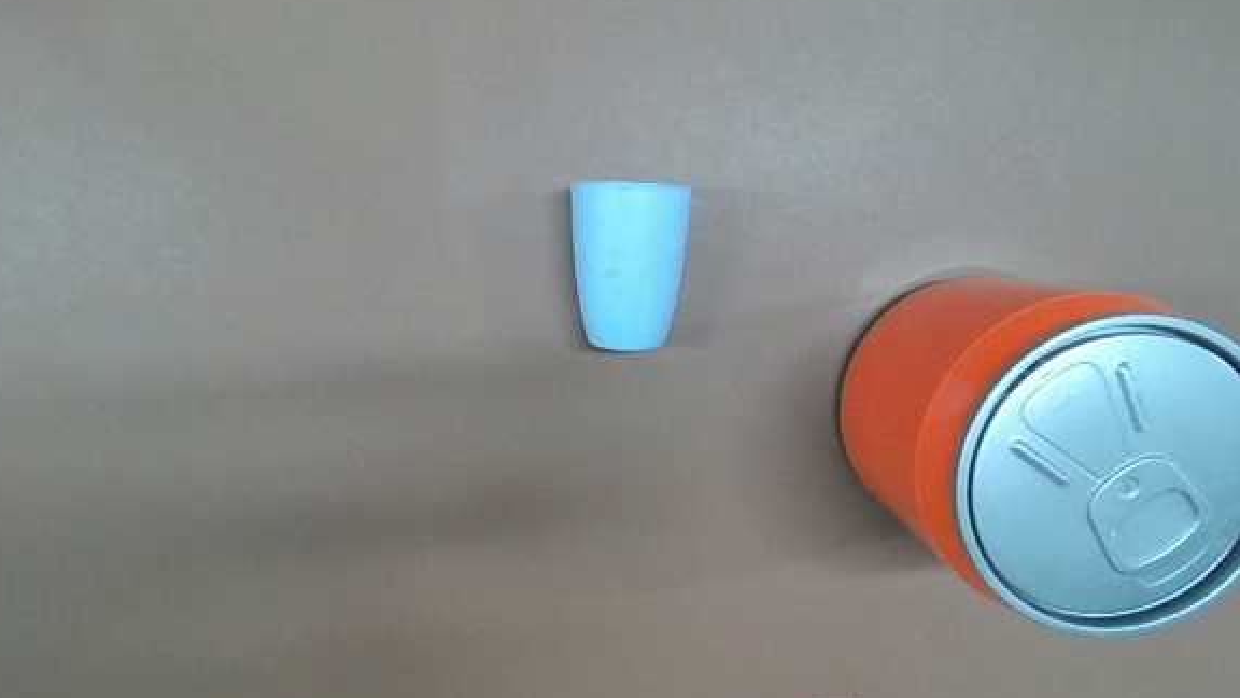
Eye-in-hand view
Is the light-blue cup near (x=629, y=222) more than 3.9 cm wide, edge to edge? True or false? True.
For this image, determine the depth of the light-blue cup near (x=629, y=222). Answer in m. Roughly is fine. 0.51 m.
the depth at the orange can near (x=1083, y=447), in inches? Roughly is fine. 16 in.
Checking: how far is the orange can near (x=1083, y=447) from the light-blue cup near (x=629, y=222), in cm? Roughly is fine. 28 cm.
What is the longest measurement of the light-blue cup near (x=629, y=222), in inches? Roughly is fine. 4 in.
